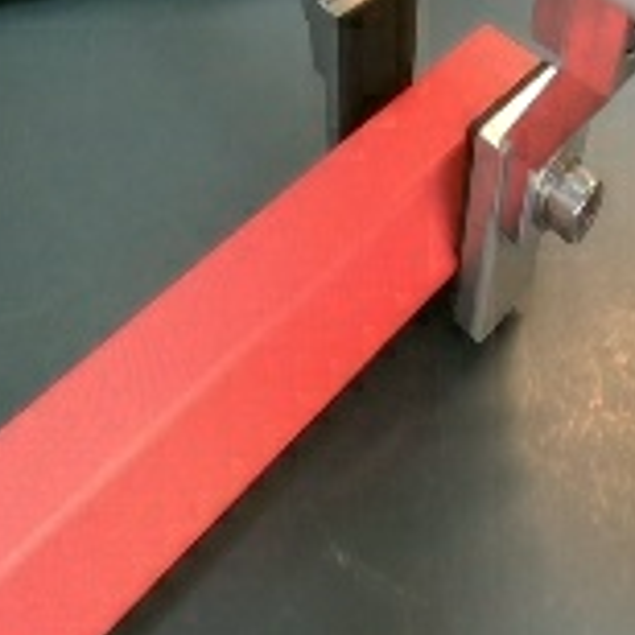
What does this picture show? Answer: It shows a close view of a long red bar on a dark surface, with a metal plate and fastener near one end.
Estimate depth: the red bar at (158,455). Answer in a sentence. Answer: The distance from the camera to the red bar at (158,455) is 107mm.
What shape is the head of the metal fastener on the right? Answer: Short and round, like a cylinder
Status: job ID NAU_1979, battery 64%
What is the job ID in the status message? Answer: NAU_1979
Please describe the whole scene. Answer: A long red bar runs diagonally across a dark, smooth surface. Near its upper end is a silver metal plate with a bolt-like fastener, next to another red piece at the top right. A dark upright part stands behind the bar, and a warm patch of light falls on the surface at the right.
